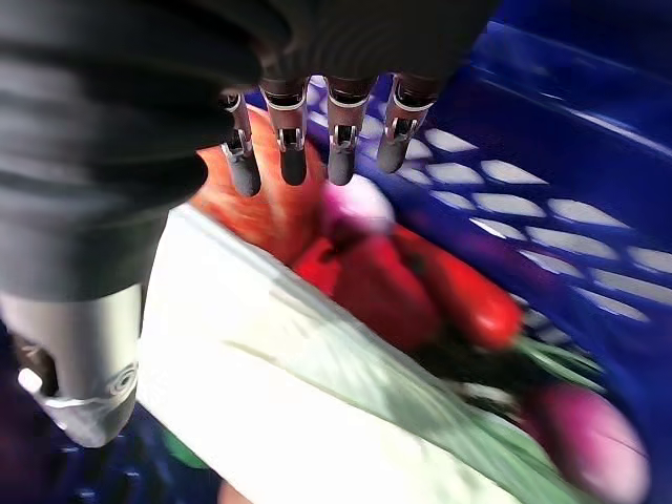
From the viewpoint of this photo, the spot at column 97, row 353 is 0.070 m away.
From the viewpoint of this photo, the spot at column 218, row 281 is 0.162 m away.
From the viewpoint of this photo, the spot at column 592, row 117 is 0.112 m away.
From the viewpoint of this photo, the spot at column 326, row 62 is 0.067 m away.
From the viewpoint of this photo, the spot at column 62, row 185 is 0.045 m away.
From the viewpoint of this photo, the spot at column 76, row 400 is 0.074 m away.
